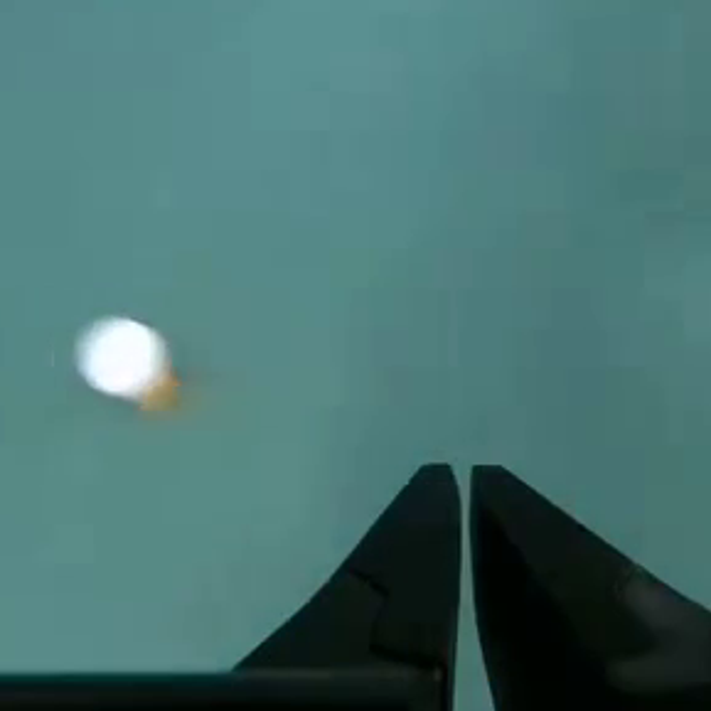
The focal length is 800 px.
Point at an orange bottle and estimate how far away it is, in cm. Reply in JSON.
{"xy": [124, 362], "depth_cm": 27.9}
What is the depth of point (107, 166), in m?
0.353
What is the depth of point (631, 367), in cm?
37.2
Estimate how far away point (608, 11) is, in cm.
40.5
